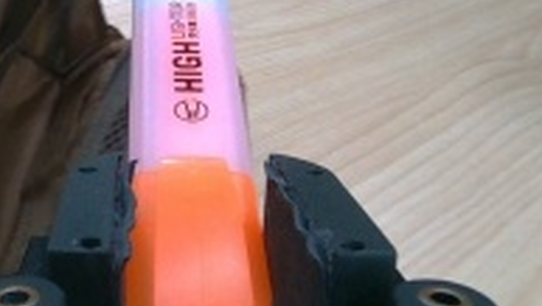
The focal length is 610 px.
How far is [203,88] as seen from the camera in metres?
0.153

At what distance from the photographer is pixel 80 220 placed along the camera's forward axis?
85 millimetres

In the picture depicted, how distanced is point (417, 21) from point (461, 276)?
207 millimetres

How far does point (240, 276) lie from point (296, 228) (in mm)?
16

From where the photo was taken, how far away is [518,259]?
0.919ft

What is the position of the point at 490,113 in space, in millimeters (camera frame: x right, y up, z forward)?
(115, 20, 360)

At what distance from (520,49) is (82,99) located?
0.286m

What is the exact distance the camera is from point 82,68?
0.889ft

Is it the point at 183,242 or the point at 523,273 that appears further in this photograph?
the point at 523,273

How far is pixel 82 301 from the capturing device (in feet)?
0.255

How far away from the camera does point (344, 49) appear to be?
378 millimetres

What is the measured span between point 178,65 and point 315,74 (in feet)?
0.652

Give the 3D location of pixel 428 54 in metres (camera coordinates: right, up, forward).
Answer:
(0.090, 0.057, 0.394)

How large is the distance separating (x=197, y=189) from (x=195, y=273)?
2.2 centimetres

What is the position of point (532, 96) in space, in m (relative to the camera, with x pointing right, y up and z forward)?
(0.144, 0.030, 0.382)

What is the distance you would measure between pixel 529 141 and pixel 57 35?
9.69 inches

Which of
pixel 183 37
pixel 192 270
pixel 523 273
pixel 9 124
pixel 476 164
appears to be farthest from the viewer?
pixel 476 164

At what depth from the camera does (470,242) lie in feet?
0.922

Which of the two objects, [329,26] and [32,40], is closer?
[32,40]

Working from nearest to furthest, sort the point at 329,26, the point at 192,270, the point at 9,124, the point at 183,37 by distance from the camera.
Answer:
1. the point at 192,270
2. the point at 183,37
3. the point at 9,124
4. the point at 329,26

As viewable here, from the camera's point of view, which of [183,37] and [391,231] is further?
[391,231]

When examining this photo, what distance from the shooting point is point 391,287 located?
8.4 cm

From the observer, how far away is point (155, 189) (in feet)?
0.384
